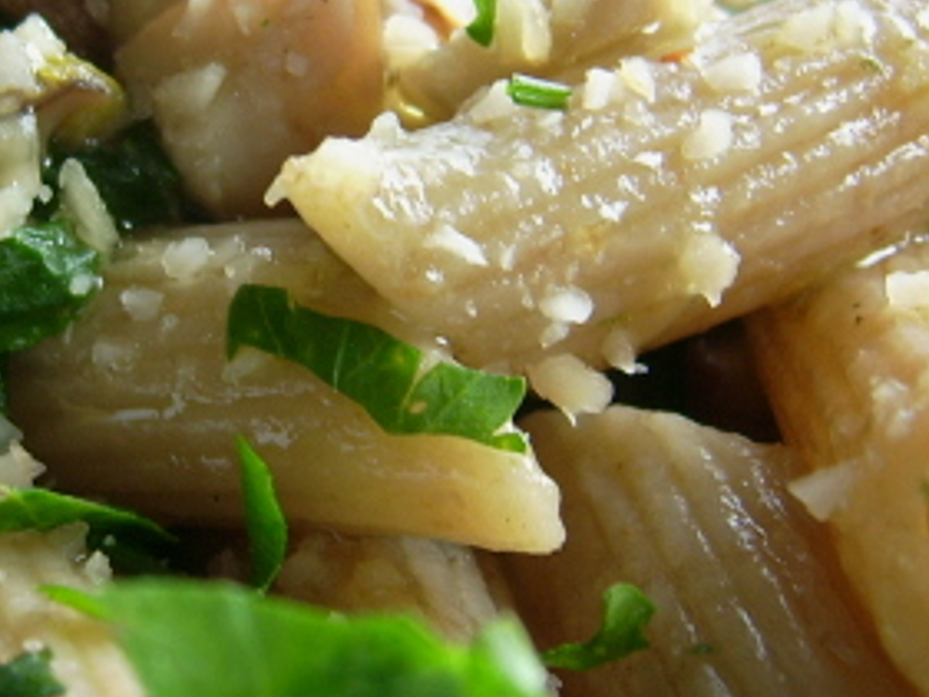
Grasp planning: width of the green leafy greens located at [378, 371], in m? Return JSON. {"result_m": 0.004}
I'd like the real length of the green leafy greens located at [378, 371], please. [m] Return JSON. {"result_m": 0.017}
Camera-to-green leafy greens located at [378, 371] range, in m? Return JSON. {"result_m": 0.148}
